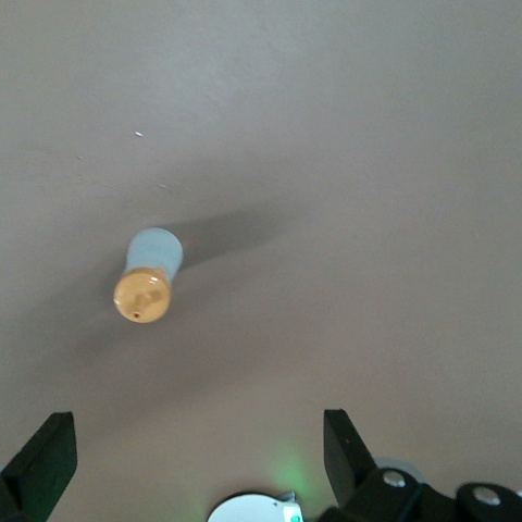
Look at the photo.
<question>Tell me the gap between the fingertips and the translucent bottle.</question>
<answer>The translucent bottle is 341 millimetres away.</answer>
